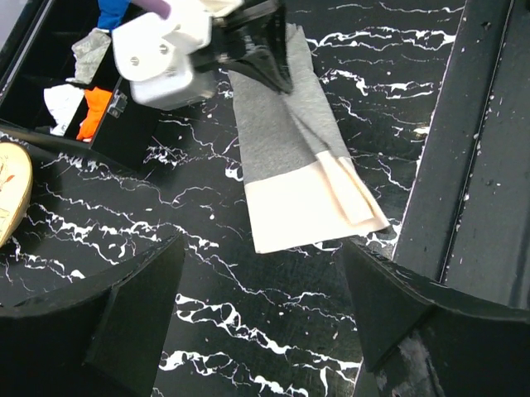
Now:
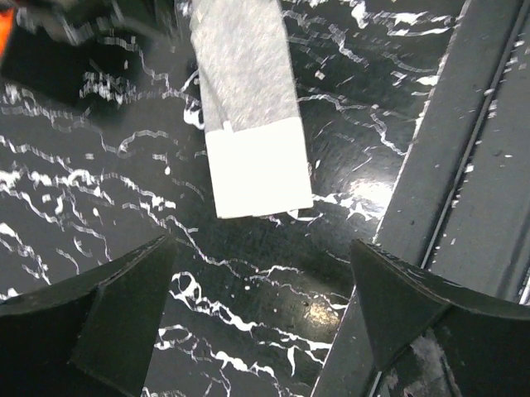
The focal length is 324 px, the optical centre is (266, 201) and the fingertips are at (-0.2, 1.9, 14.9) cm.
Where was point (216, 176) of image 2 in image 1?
[253, 218]
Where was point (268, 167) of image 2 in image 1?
[295, 206]
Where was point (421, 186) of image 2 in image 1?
[428, 217]
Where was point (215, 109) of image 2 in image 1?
[251, 164]
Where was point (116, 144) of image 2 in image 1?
[170, 199]
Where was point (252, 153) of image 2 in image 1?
[281, 196]
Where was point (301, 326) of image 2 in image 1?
[331, 347]
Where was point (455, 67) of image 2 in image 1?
[444, 119]
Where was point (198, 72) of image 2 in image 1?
[237, 138]
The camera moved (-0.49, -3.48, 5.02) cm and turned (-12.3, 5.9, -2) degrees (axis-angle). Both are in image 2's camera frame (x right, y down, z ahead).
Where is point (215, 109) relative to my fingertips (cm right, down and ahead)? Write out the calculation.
In image 1: (251, 164)
Lens distortion: small
With the camera's turn undone = (251, 164) rotated by (12.3, -5.9, 2) degrees = (218, 89)
Parallax in y = 89 − 109 = -20 px
Pixels from centre = 89 − 201 = -112 px
Depth = (focal length × move down − pixels from centre × move ahead) ÷ parallax = (324 × (-3.48) − (-112) × 5.02) ÷ (-20) = (-1127.52 − (-562.24)) ÷ (-20) = -565.28 ÷ (-20) = 28.3 cm
Right of the camera = (x − centre x) × depth ÷ focal length = (215 − 266) × 28.3 ÷ 324 = -4.5 cm
Down from the camera = (y − centre y) × depth ÷ focal length = (109 − 201) × 28.3 ÷ 324 = -8.0 cm
From the fingertips = (right, down, depth) − fingertips = (-4.5, -8.0, 28.3) − (-0.2, 1.9, 14.9) = (-4.3, -9.9, 13.4) cm
Would the fingertips close on that exact spot? no
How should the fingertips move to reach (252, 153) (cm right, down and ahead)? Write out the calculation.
In image 1: (281, 196)
Lens distortion: small
With the camera's turn undone = (281, 196) rotated by (12.3, -5.9, 2) degrees = (249, 125)
Parallax in y = 125 − 153 = -28 px
Pixels from centre = 125 − 201 = -76 px
Depth = (focal length × move down − pixels from centre × move ahead) ÷ parallax = (324 × (-3.48) − (-76) × 5.02) ÷ (-28) = (-1127.52 − (-381.52)) ÷ (-28) = -746 ÷ (-28) = 26.6 cm
Right of the camera = (x − centre x) × depth ÷ focal length = (252 − 266) × 26.6 ÷ 324 = -1.1 cm
Down from the camera = (y − centre y) × depth ÷ focal length = (153 − 201) × 26.6 ÷ 324 = -3.9 cm
From the fingertips = (right, down, depth) − fingertips = (-1.1, -3.9, 26.6) − (-0.2, 1.9, 14.9) = (-0.9, -5.8, 11.7) cm
Would the fingertips close on that exact spot? no
